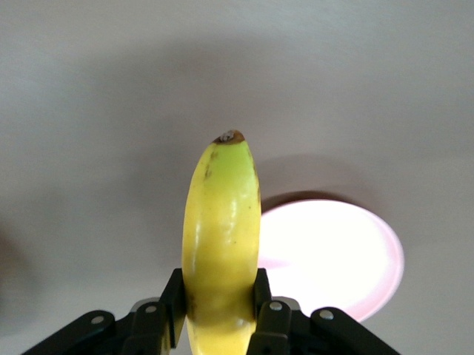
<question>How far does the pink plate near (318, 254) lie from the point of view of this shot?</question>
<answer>12.7in</answer>
